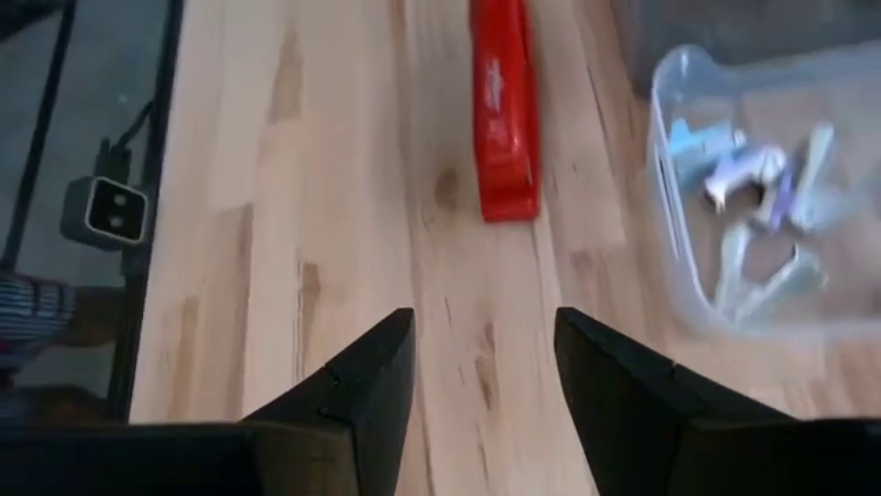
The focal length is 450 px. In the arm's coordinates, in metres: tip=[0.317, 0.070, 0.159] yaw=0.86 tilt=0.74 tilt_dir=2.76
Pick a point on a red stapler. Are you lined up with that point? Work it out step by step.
Red stapler: pixel (505, 98)
Spot straight below the gripper: (549, 370)
Error right in the picture ≈ -0.009 m
Error up in the picture ≈ 0.145 m
Picture right, in the arm's axes = (cos(yaw), sin(yaw)) = (cos(0.86), sin(0.86)) = (0.652, 0.758)
Picture up, in the arm's axes = (-sin(yaw), cos(yaw)) = (-0.758, 0.652)
Move = error right × picture right + error up × picture up = -0.009 × (0.652, 0.758) + 0.145 × (-0.758, 0.652) = (-0.116, 0.088) m
Target = tip + move = (0.317, 0.070) + (-0.116, 0.088) = (0.201, 0.158) m
Distance to move = √((-0.116)² + 0.088²) = 0.146 m
Lined up (within 0.02 m)? 0.146 ≥ 0.02, so no
